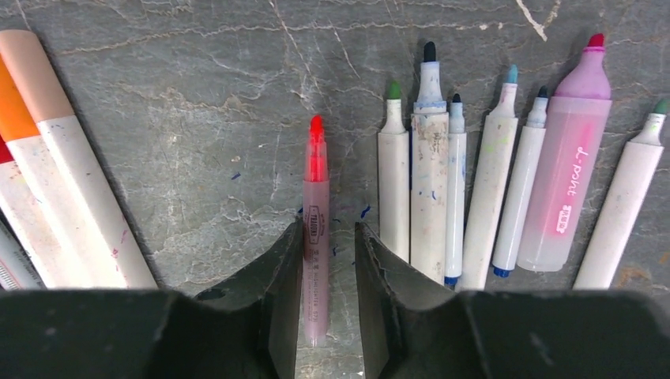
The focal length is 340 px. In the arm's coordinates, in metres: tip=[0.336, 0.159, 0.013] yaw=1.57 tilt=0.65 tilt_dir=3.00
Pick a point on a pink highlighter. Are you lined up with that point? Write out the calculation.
Pink highlighter: at (316, 197)
Spot straight below the gripper: (329, 228)
Offset right in the image ≈ -0.005 m
Offset up in the image ≈ 0.017 m
Image right, in the arm's axes = (cos(yaw), sin(yaw)) = (cos(1.57), sin(1.57)) = (0.001, 1.000)
Image up, in the arm's axes = (-sin(yaw), cos(yaw)) = (-1.000, 0.001)
Move = offset right × image right + offset up × image up = -0.005 × (0.001, 1.000) + 0.017 × (-1.000, 0.001) = (-0.017, -0.005) m
Goal = tip + move = (0.336, 0.159) + (-0.017, -0.005) = (0.319, 0.154) m
Distance to move = √((-0.017)² + (-0.005)²) = 0.018 m
Lined up (within 0.02 m)? 0.018 < 0.02, so yes
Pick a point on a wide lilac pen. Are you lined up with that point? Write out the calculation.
Wide lilac pen: at (565, 174)
Spot straight below the gripper: (329, 228)
Offset right in the image ≈ 0.100 m
Offset up in the image ≈ 0.024 m
Image right, in the arm's axes = (cos(yaw), sin(yaw)) = (cos(1.57), sin(1.57)) = (0.001, 1.000)
Image up, in the arm's axes = (-sin(yaw), cos(yaw)) = (-1.000, 0.001)
Move = offset right × image right + offset up × image up = 0.100 × (0.001, 1.000) + 0.024 × (-1.000, 0.001) = (-0.024, 0.100) m
Goal = tip + move = (0.336, 0.159) + (-0.024, 0.100) = (0.312, 0.259) m
Distance to move = √((-0.024)² + 0.100²) = 0.103 m
Lined up (within 0.02 m)? 0.103 ≥ 0.02, so no
